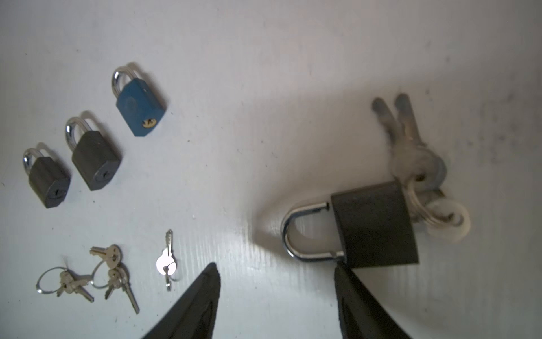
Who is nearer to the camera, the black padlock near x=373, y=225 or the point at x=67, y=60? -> Should be the black padlock near x=373, y=225.
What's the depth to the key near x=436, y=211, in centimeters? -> 8.1 centimeters or so.
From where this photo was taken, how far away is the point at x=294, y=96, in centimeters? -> Somewhere near 9.5 centimeters.
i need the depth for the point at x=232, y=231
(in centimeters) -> Maybe 11.6 centimeters.
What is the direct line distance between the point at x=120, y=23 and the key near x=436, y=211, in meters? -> Around 0.209 meters.
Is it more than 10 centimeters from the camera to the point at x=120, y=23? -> Yes
